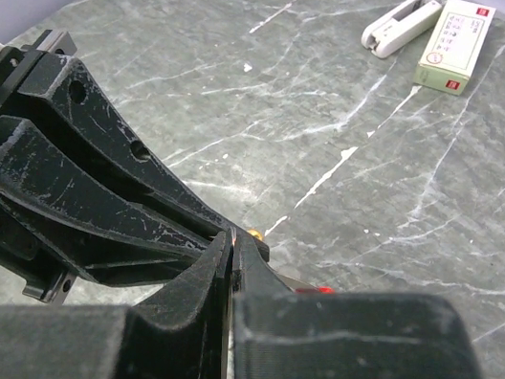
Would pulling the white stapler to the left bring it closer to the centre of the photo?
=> yes
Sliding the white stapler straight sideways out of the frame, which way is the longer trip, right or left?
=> left
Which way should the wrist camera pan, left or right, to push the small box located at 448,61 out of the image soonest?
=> left
